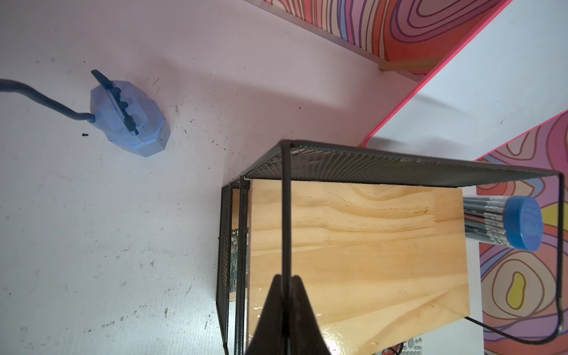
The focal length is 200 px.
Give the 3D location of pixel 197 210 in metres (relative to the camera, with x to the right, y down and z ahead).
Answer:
(-0.125, 0.049, 0.284)

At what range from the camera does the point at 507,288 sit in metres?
0.561

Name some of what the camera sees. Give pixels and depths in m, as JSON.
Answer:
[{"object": "shelf", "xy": [286, 214], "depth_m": 0.079}]

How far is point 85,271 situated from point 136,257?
5.0cm

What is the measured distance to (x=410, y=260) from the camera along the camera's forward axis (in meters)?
0.203

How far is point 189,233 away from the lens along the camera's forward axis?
0.913ft

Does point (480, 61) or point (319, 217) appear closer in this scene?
point (319, 217)

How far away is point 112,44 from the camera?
26.2 centimetres

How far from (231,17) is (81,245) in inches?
14.56

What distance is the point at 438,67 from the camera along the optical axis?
0.798 feet

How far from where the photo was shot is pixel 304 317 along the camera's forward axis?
0.219 feet

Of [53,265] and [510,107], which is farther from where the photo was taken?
[510,107]

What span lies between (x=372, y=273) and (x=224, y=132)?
26.0cm

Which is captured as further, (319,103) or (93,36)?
(319,103)

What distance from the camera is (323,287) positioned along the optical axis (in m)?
0.168

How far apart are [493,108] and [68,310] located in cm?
64.3

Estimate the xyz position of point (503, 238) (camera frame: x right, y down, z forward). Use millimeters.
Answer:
(301, 83, 271)

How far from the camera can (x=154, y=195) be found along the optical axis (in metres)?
0.266
